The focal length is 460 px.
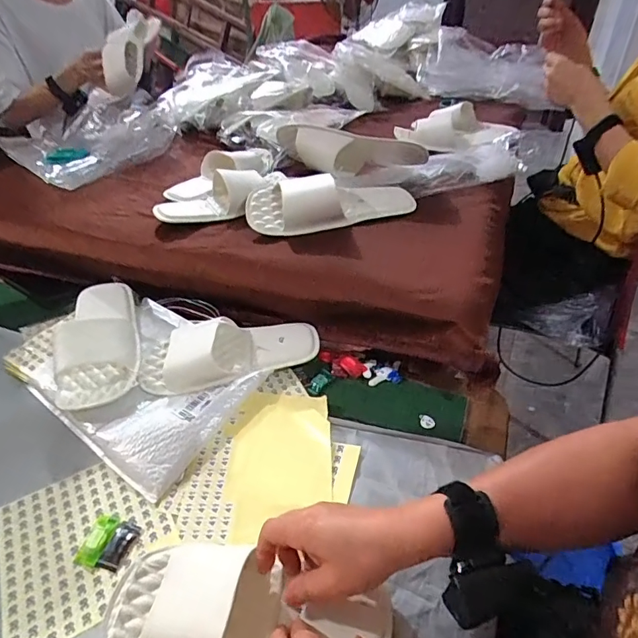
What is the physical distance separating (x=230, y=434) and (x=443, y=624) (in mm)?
291

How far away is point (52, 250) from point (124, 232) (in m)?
0.121

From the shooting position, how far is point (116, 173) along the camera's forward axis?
36.21 inches

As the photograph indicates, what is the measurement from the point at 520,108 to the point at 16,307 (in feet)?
4.022

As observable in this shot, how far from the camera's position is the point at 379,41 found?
5.022 feet

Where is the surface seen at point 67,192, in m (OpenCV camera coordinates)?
(-0.460, -0.232, 0.842)

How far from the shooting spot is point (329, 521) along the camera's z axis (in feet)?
1.205

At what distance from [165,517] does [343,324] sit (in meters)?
0.309

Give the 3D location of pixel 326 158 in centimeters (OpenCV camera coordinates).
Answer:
(1.4, -29.1, 84.0)

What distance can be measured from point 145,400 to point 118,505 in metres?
0.133

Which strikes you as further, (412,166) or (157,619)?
(412,166)

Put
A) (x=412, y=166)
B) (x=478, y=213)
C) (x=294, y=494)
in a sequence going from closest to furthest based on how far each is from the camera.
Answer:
(x=294, y=494) → (x=478, y=213) → (x=412, y=166)

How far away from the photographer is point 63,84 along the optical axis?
115.5cm

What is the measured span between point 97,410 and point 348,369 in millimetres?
318

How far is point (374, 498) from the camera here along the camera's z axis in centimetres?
47.4

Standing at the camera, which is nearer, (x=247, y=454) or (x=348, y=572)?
(x=348, y=572)

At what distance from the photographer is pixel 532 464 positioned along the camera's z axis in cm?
37.9

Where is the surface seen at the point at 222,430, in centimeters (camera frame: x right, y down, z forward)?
(-11.6, 13.5, 55.0)

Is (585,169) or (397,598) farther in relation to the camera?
(585,169)

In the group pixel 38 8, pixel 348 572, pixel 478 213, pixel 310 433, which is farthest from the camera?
pixel 38 8

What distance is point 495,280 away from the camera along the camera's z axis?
0.626 m

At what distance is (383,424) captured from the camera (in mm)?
542

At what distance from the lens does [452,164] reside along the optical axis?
84.2cm
